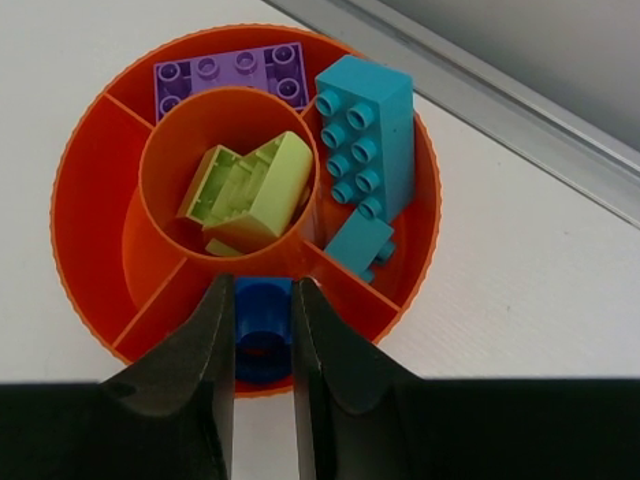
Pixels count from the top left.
1. How long is the tiny blue lego at (364, 101) from one end to the other? [cm] Roughly is fine. Answer in a sentence.
The span of the tiny blue lego at (364, 101) along its longest direction is 7 cm.
2. Ignore everything else; how wide is the tiny blue lego at (364, 101)? [cm] Roughly is fine. Answer in a sentence.
The real-world width of the tiny blue lego at (364, 101) is close to 3 cm.
3. Where along the depth axis is the tiny blue lego at (364, 101), counting from the camera? [cm] Roughly is fine. Answer in a sentence.
The z-distance from the camera to the tiny blue lego at (364, 101) is 19 cm.
4. Distance of the small blue lego at (361, 244) from the lens? [cm] Roughly is fine. Answer in a sentence.
From the viewpoint of this photo, the small blue lego at (361, 244) is 23 cm away.
5. What is the distance between the small blue lego at (361, 244) and the tiny blue lego at (364, 101), measured point to point? [cm] Roughly is fine. Answer in a sentence.
The estimated distance from the tiny blue lego at (364, 101) to the small blue lego at (361, 244) is 6 cm.
